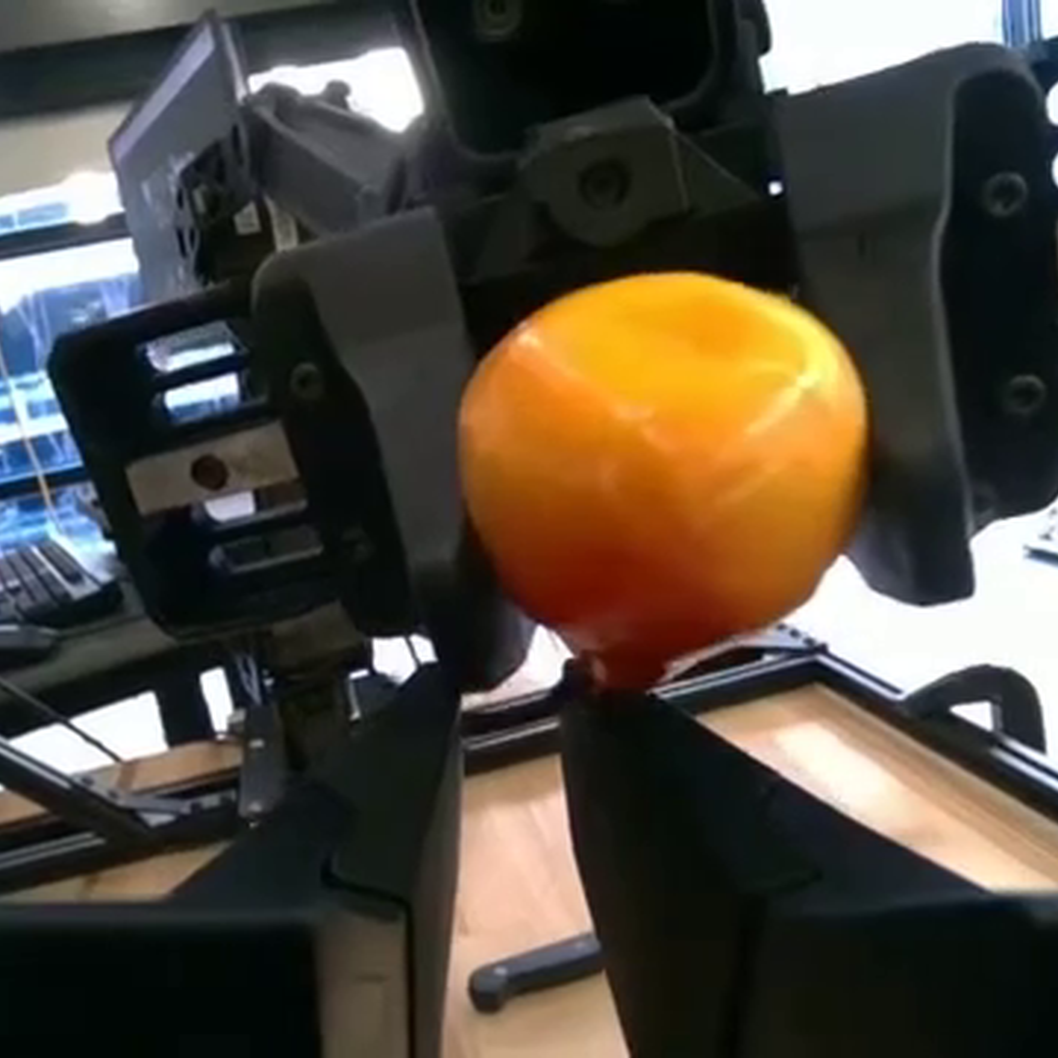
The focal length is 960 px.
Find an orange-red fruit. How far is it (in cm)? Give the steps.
Location: (665, 398)
Edge pixels: (489, 549), (851, 368)
Apparent size = √((851 - 489)² + (549 - 368)²) = 405 px
True size ≈ 2.9 cm
Distance from the camera = focal length × true size / apparent size = 960 × 2.9 / 405 = 6.9 cm
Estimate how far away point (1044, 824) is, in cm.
48.8
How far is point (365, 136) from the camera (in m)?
0.393
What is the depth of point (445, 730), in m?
0.085
